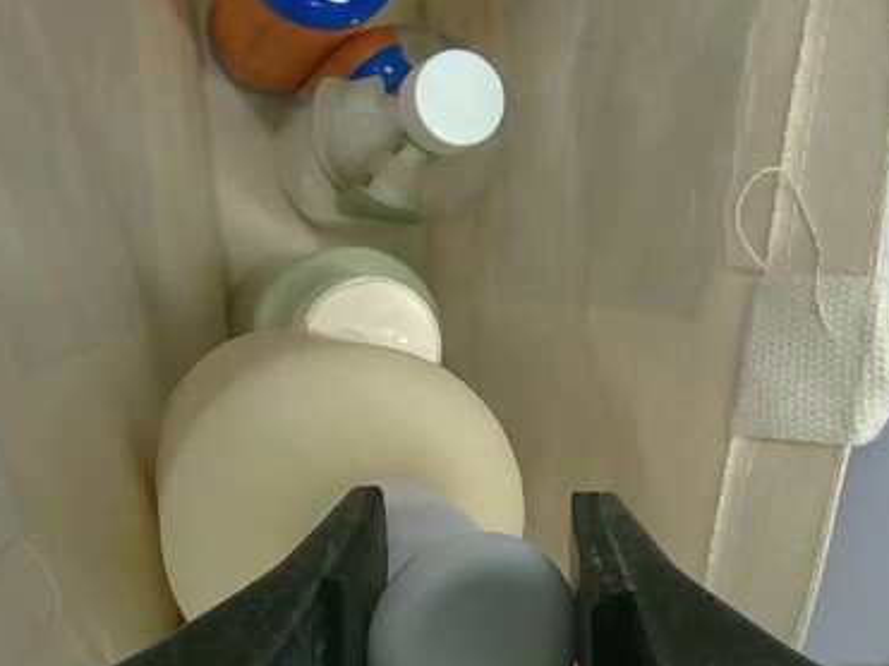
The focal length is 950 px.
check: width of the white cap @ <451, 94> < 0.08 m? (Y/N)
Y
